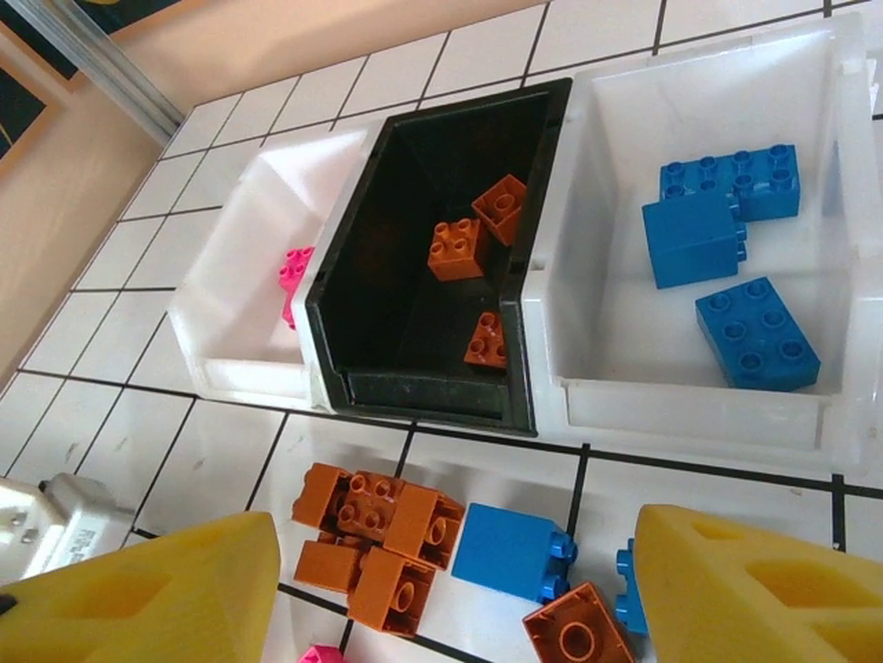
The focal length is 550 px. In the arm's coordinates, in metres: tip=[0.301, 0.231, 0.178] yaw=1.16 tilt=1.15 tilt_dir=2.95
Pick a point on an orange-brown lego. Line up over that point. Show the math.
Orange-brown lego: at (571, 629)
Going straight down, the gripper lands at: (623, 643)
Error right in the picture ≈ -0.019 m
Error up in the picture ≈ 0.007 m
Picture right, in the arm's axes = (cos(yaw), sin(yaw)) = (cos(1.16), sin(1.16)) = (0.399, 0.917)
Picture up, in the arm's axes = (-sin(yaw), cos(yaw)) = (-0.917, 0.399)
Move = error right · picture right + error up · picture up = -0.019 · (0.399, 0.917) + 0.007 · (-0.917, 0.399) = (-0.014, -0.015) m
Target = tip + move = (0.301, 0.231) + (-0.014, -0.015) = (0.287, 0.216) m
Distance to move = √((-0.014)² + (-0.015)²) = 0.021 m
Lined up already (within 0.02 m)? 0.021 ≥ 0.02, so no
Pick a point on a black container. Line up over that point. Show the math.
Black container: at (393, 328)
Going straight down, the gripper lands at: (623, 643)
Error right in the picture ≈ -0.104 m
Error up in the picture ≈ 0.178 m
Picture right, in the arm's axes = (cos(yaw), sin(yaw)) = (cos(1.16), sin(1.16)) = (0.399, 0.917)
Picture up, in the arm's axes = (-sin(yaw), cos(yaw)) = (-0.917, 0.399)
Move = error right · picture right + error up · picture up = -0.104 · (0.399, 0.917) + 0.178 · (-0.917, 0.399) = (-0.205, -0.024) m
Target = tip + move = (0.301, 0.231) + (-0.205, -0.024) = (0.096, 0.207) m
Distance to move = √((-0.205)² + (-0.024)²) = 0.206 m
Lined up already (within 0.02 m)? 0.206 ≥ 0.02, so no
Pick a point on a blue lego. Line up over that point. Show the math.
Blue lego: at (762, 348)
Going straight down, the gripper lands at: (623, 643)
Error right in the picture ≈ 0.079 m
Error up in the picture ≈ 0.104 m
Picture right, in the arm's axes = (cos(yaw), sin(yaw)) = (cos(1.16), sin(1.16)) = (0.399, 0.917)
Picture up, in the arm's axes = (-sin(yaw), cos(yaw)) = (-0.917, 0.399)
Move = error right · picture right + error up · picture up = 0.079 · (0.399, 0.917) + 0.104 · (-0.917, 0.399) = (-0.064, 0.114) m
Target = tip + move = (0.301, 0.231) + (-0.064, 0.114) = (0.237, 0.345) m
Distance to move = √((-0.064)² + 0.114²) = 0.131 m
Lined up already (within 0.02 m)? 0.131 ≥ 0.02, so no
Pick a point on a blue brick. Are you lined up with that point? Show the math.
Blue brick: at (762, 178)
Going straight down, the gripper lands at: (623, 643)
Error right in the picture ≈ 0.109 m
Error up in the picture ≈ 0.196 m
Picture right, in the arm's axes = (cos(yaw), sin(yaw)) = (cos(1.16), sin(1.16)) = (0.399, 0.917)
Picture up, in the arm's axes = (-sin(yaw), cos(yaw)) = (-0.917, 0.399)
Move = error right · picture right + error up · picture up = 0.109 · (0.399, 0.917) + 0.196 · (-0.917, 0.399) = (-0.136, 0.178) m
Target = tip + move = (0.301, 0.231) + (-0.136, 0.178) = (0.165, 0.409) m
Distance to move = √((-0.136)² + 0.178²) = 0.224 m
Lined up (within 0.02 m)? 0.224 ≥ 0.02, so no
